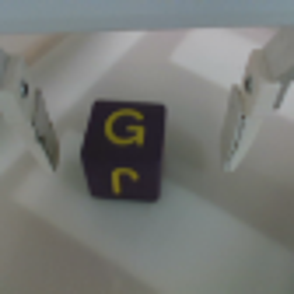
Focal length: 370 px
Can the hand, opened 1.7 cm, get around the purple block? No.
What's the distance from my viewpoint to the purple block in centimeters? 16.1
